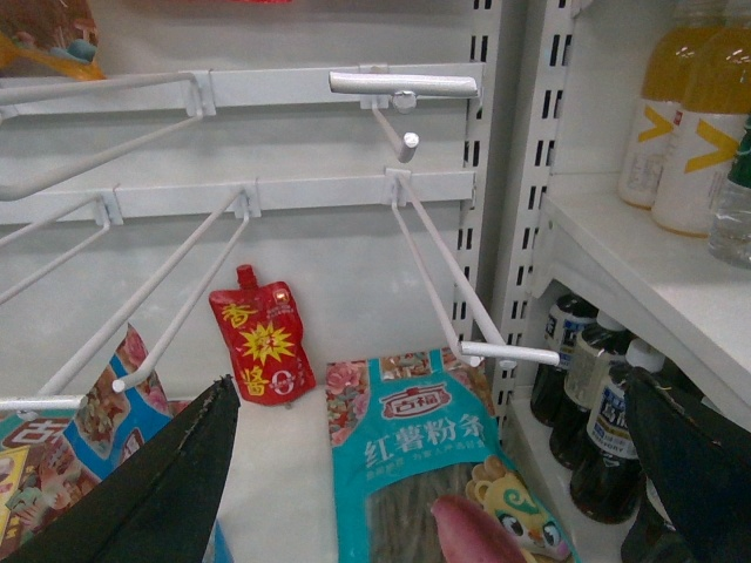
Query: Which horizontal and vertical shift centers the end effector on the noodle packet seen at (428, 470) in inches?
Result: 1.2 right, 11.3 down
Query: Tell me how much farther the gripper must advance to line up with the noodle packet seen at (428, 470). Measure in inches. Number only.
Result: 8.4
